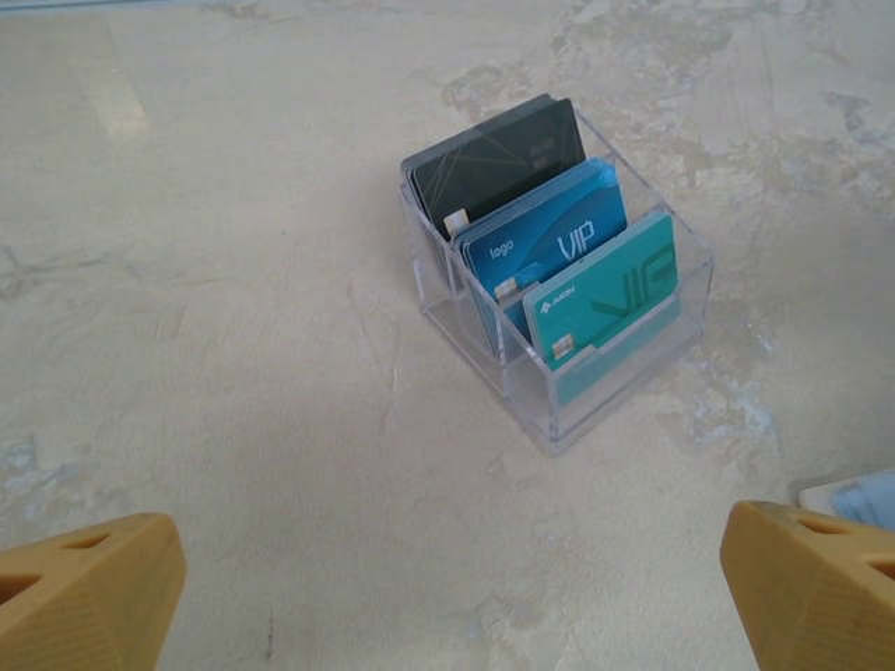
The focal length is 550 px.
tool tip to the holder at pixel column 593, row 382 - 16.1 centimetres
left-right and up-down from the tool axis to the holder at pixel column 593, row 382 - 6.5 centimetres to the right / 5.3 centimetres down
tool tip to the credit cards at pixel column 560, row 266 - 16.6 centimetres
